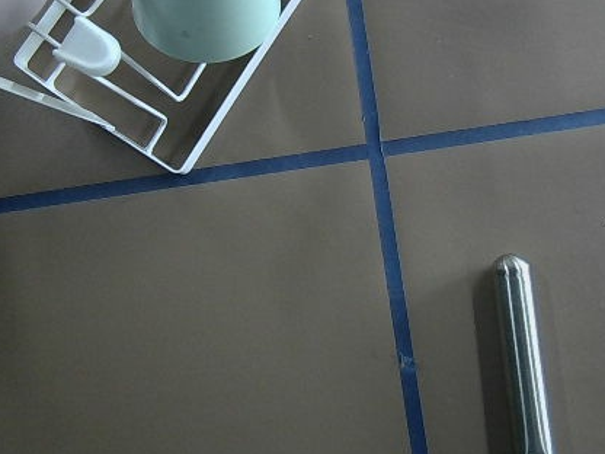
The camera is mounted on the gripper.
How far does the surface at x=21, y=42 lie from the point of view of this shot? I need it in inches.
17.9 inches.
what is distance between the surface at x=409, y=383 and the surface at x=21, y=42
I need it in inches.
13.1 inches.
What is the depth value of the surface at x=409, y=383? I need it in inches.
16.5 inches.
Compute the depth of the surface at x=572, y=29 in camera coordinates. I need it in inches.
16.1 inches.
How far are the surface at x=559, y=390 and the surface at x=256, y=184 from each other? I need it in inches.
8.9 inches.
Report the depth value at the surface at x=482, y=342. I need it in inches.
16.3 inches.
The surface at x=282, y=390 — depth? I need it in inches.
16.9 inches.
